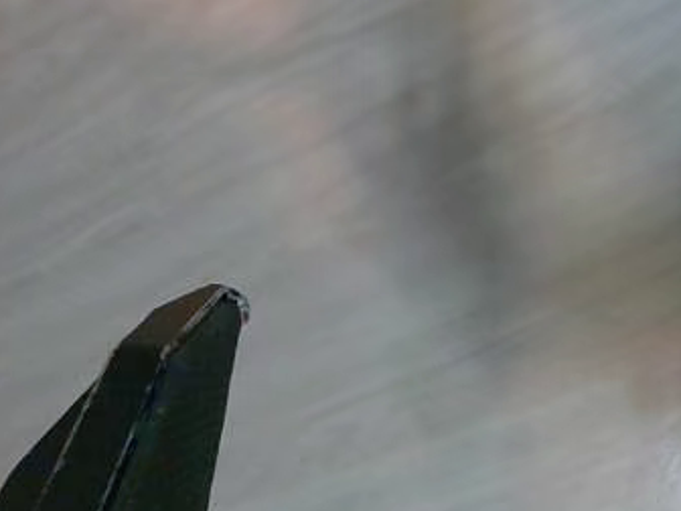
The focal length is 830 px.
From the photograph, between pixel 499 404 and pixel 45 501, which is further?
pixel 499 404

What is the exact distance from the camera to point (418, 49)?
1.874 ft

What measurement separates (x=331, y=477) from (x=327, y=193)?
0.644 ft

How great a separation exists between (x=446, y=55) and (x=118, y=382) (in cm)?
51.1

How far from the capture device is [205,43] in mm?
633

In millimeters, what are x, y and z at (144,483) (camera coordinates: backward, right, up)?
(-79, -18, -21)

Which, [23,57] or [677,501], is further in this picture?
[23,57]

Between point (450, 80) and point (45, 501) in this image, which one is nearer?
point (45, 501)

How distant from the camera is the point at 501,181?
543 millimetres

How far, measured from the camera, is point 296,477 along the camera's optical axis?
0.588 meters

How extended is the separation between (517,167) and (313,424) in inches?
8.92

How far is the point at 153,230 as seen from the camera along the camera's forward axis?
63.8 centimetres

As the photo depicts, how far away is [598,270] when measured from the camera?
0.519 m

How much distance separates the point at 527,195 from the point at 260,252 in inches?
7.74

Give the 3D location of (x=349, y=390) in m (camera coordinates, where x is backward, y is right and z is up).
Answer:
(-0.576, 0.007, -0.092)

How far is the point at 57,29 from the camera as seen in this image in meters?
0.683

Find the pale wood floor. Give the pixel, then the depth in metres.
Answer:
(450,31), 0.564 metres

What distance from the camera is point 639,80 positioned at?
51.3 cm
